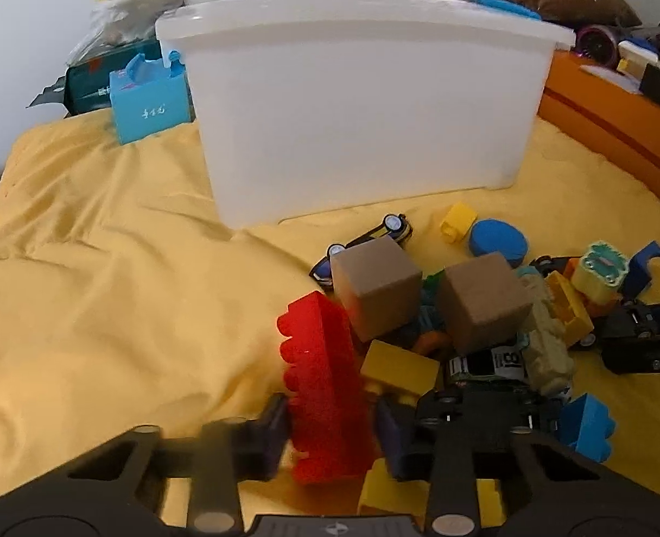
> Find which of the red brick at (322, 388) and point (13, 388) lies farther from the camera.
That's point (13, 388).
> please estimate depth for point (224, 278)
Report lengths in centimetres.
The camera is 20.8 centimetres from point (224, 278).
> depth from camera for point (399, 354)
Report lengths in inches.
Estimated at 6.6 inches.
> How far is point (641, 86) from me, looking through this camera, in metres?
Roughly 0.309 metres.
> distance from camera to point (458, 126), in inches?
10.0 inches, roughly.
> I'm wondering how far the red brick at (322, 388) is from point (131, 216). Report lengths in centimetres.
Roughly 20.0 centimetres.
